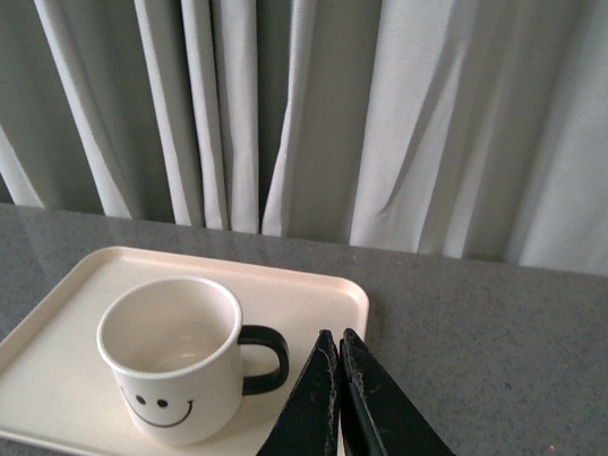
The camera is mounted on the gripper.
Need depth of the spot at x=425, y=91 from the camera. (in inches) 15.1 inches
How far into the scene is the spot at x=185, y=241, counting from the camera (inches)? 21.3 inches
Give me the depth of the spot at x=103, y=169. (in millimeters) 539 millimeters
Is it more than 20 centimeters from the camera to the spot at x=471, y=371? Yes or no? yes
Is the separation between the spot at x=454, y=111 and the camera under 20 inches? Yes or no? yes
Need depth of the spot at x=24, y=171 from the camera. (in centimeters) 56.5 centimeters
